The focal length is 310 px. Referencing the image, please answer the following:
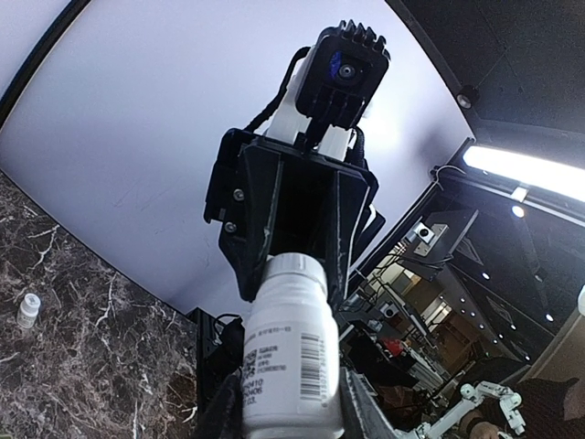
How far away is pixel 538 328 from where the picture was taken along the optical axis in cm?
399.0

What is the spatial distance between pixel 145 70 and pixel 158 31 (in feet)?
0.318

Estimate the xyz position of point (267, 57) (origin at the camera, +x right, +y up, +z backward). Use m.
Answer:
(-0.039, 0.374, -0.651)

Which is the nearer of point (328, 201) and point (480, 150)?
point (328, 201)

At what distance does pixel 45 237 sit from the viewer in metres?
0.509

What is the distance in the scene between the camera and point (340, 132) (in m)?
0.177

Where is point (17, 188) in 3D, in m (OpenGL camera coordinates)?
(-0.599, 0.072, -0.525)

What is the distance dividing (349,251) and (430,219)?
830 mm

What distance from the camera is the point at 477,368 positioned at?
7.671ft

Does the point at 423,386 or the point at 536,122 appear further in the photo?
the point at 423,386

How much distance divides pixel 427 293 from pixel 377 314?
524.3 cm

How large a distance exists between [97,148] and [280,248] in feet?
2.098

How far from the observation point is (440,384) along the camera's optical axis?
3.490m

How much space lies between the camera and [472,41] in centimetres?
236.4

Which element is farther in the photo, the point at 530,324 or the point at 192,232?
the point at 530,324

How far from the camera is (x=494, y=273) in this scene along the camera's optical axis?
4.561 meters

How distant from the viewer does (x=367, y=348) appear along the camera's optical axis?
11.514 ft

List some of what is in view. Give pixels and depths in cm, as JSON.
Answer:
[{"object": "ceiling strip light", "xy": [526, 169], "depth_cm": 52.7}]
